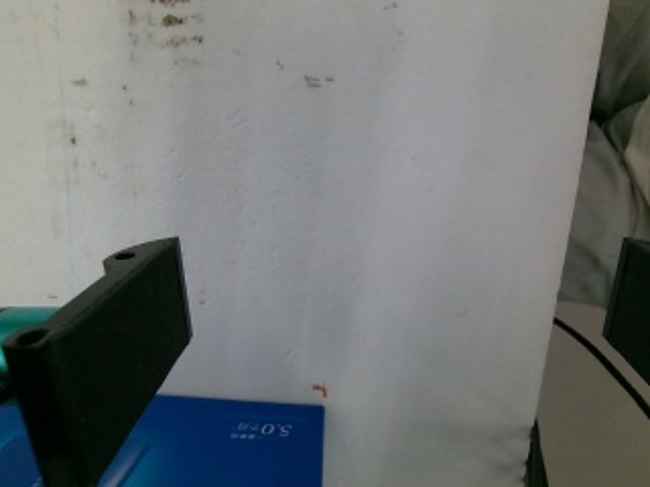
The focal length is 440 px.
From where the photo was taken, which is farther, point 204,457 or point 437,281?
point 437,281

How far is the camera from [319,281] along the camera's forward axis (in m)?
0.270

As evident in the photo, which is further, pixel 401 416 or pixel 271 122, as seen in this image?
pixel 401 416

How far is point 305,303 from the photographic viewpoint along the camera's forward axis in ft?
0.894

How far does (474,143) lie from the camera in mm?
252

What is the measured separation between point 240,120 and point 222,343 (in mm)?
135

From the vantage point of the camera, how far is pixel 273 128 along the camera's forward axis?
253 millimetres

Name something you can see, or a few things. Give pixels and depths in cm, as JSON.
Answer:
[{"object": "blue box", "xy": [234, 449], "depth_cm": 24.1}]

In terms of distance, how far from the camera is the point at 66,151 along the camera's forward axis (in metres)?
0.258

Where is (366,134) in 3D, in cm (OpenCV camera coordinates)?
(2.4, -6.3, 25.3)

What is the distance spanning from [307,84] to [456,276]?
0.472 feet

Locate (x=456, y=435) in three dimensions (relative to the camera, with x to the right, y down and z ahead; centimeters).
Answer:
(8.8, 12.9, 28.9)

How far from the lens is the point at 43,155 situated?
25.9cm

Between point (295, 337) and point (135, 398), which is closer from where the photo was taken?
point (135, 398)

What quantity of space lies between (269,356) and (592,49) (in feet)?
0.868

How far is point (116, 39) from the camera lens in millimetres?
246

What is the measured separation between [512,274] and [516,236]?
0.024 m

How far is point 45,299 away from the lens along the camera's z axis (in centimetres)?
27.5
